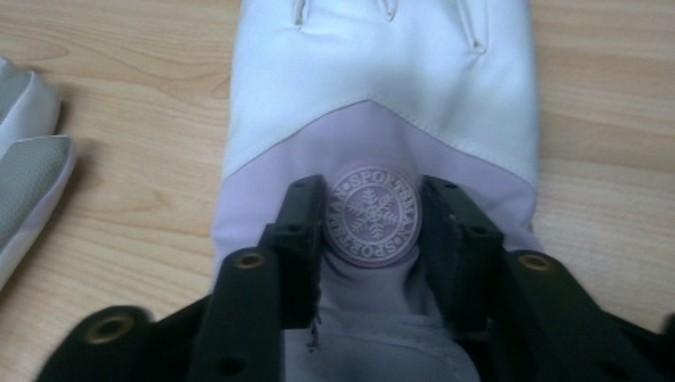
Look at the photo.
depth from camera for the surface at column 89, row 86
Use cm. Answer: about 17.6 cm
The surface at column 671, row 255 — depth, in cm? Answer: about 10.5 cm
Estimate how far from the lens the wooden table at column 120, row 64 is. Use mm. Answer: about 179 mm
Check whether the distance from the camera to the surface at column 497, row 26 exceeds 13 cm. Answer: no
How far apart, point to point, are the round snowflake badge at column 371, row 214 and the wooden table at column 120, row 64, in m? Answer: about 0.167 m
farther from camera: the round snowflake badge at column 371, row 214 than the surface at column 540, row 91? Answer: no
